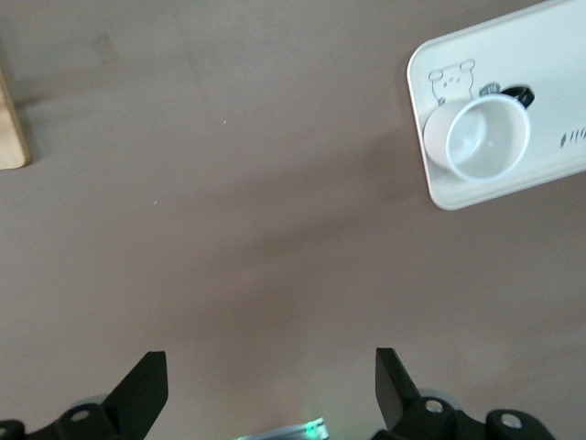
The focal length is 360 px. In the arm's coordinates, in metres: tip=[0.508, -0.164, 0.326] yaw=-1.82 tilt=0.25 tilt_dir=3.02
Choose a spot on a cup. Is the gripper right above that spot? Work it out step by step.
Cup: pixel (478, 137)
Spot straight below the gripper: (279, 187)
Error right in the image ≈ 0.267 m
Error up in the image ≈ 0.061 m
Image right, in the arm's axes = (cos(yaw), sin(yaw)) = (cos(-1.82), sin(-1.82)) = (-0.247, -0.969)
Image up, in the arm's axes = (-sin(yaw), cos(yaw)) = (0.969, -0.247)
Move = error right · image right + error up · image up = 0.267 · (-0.247, -0.969) + 0.061 · (0.969, -0.247) = (-0.007, -0.274) m
New position = tip + move = (0.508, -0.164) + (-0.007, -0.274) = (0.501, -0.438) m
Distance to move = √((-0.007)² + (-0.274)²) = 0.274 m
Lined up (within 0.02 m)? 0.274 ≥ 0.02, so no
